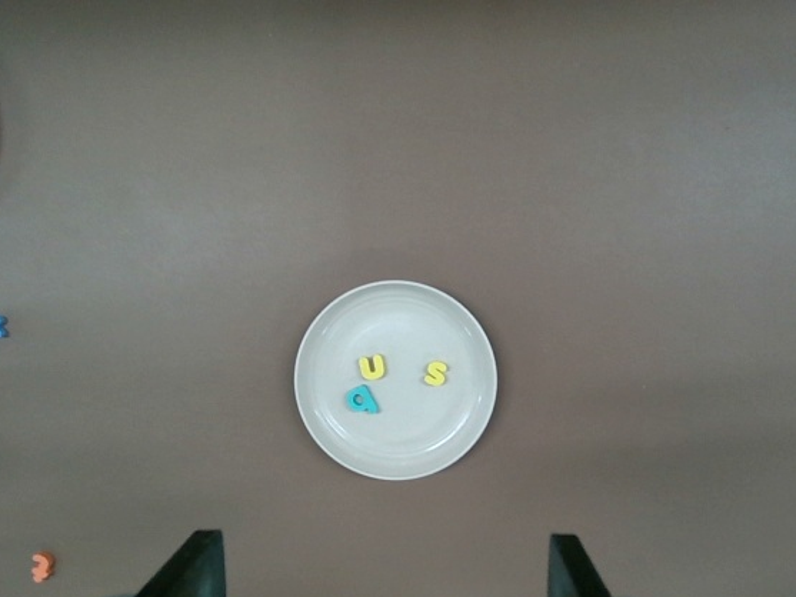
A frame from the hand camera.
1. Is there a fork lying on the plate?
No, there's no fork.
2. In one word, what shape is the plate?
Round
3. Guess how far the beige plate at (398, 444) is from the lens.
22.4 inches
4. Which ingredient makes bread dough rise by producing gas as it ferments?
Yeast
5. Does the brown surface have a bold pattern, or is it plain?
It is a plain brown surface without any bold pattern.
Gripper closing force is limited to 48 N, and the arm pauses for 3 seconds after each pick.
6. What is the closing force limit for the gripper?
48 N
